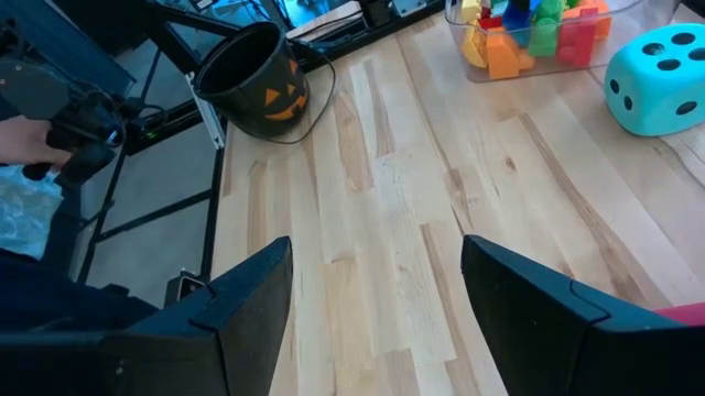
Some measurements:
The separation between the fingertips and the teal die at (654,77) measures 382mm.
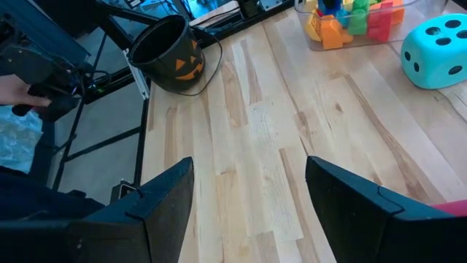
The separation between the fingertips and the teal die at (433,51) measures 382mm.
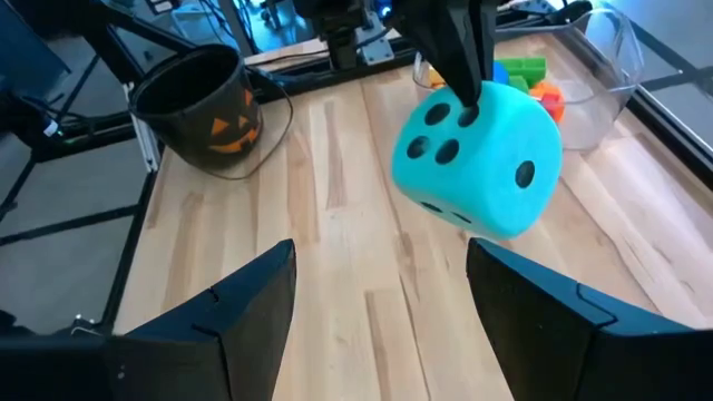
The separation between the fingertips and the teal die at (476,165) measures 121mm.
